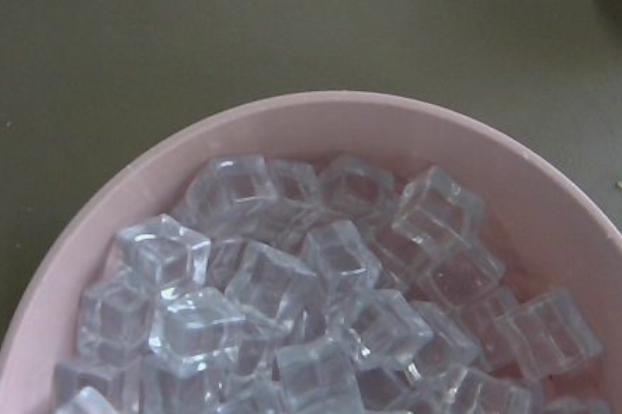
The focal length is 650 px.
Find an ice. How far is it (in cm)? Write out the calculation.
Location: (549, 337)
Opposite edges: (515, 353), (583, 317)
Size in pixels = sqrt((583 - 515)**2 + (353 - 317)**2) = 77 px
Actual size ~ 2.7 cm
Depth = focal length * actual size / size in pixels = 650 * 2.7 / 77 = 22.8 cm
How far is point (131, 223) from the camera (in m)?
0.22
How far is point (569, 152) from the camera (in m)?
0.30
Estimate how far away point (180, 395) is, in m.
0.22
